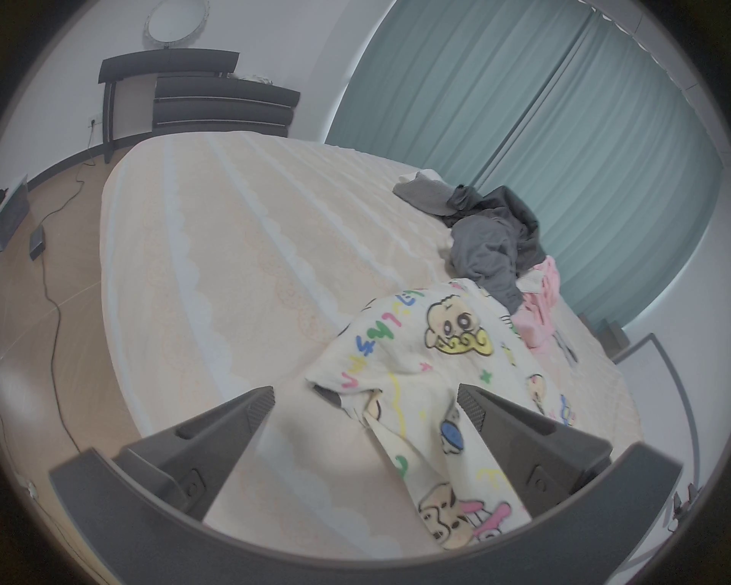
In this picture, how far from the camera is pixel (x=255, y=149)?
10.7 inches
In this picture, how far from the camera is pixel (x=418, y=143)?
52.7 inches
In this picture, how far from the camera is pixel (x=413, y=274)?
8.7 inches
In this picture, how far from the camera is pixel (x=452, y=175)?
51.5 inches
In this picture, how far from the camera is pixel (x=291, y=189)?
8.8 inches
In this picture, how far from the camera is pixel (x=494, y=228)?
10.1 inches
